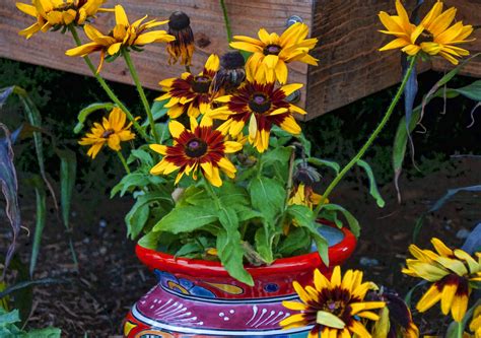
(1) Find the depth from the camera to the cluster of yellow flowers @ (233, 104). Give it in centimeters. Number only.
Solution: 177.0
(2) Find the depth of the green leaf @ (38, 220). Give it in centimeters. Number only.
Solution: 220.3
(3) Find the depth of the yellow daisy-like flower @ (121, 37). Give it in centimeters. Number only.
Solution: 181.4
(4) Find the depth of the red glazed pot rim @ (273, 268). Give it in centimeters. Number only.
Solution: 184.7
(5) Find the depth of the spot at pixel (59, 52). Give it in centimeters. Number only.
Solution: 239.1
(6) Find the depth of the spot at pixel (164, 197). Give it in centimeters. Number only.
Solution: 196.1
